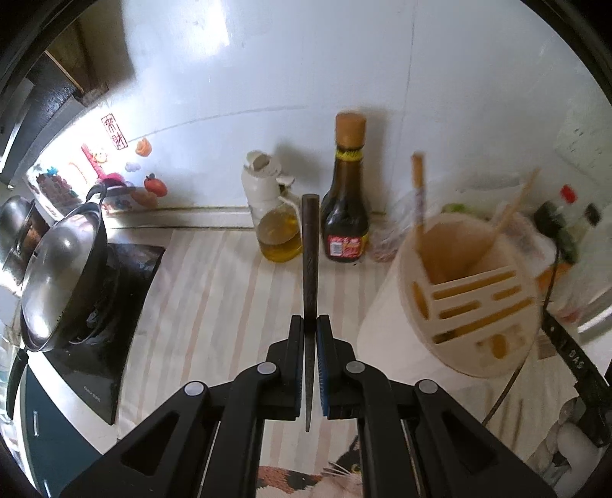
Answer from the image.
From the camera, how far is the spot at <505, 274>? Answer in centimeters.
Roughly 15.3 cm from the viewpoint.
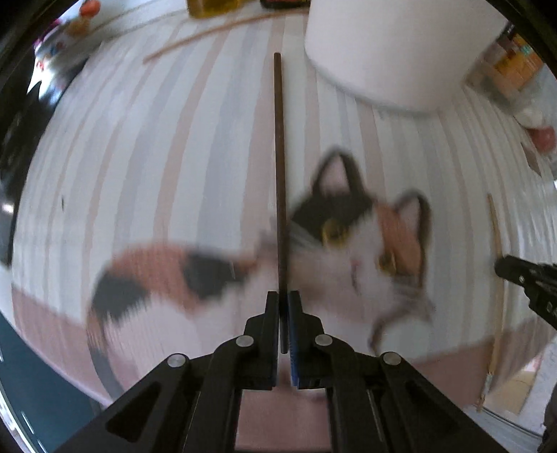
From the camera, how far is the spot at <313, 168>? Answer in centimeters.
Roughly 12.8 cm from the viewpoint.
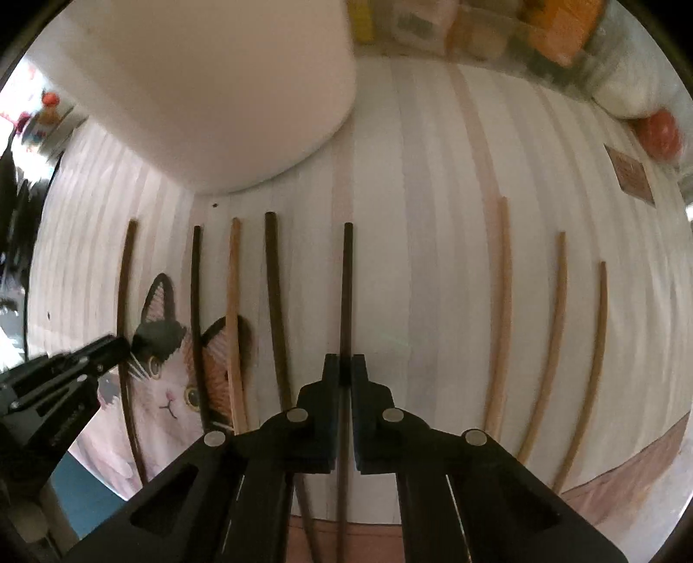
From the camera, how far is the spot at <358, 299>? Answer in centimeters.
Roughly 12.9 cm from the viewpoint.
